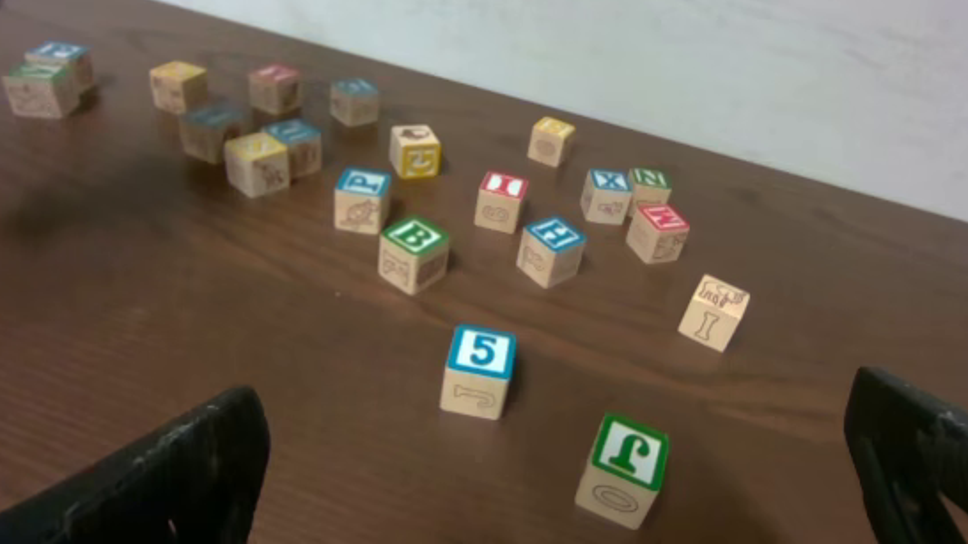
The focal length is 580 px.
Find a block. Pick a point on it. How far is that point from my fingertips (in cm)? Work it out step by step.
Where the fingertips would meet: at (540, 433), depth ≈ 9.5 cm
Block: at (621, 482), depth ≈ 23.6 cm
Forward = object depth - fingertip depth = 23.6 - 9.5 = 14.1 cm
Right of the fingertips ≈ 3.3 cm
Down from the fingertips ≈ 7.2 cm
Total distance = √(forward² + right² + down²) = √(14.1² + 3.3² + 7.2²) = 16.2 cm
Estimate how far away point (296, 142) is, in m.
0.399
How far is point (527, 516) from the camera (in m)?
0.243
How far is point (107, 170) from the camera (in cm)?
38.2
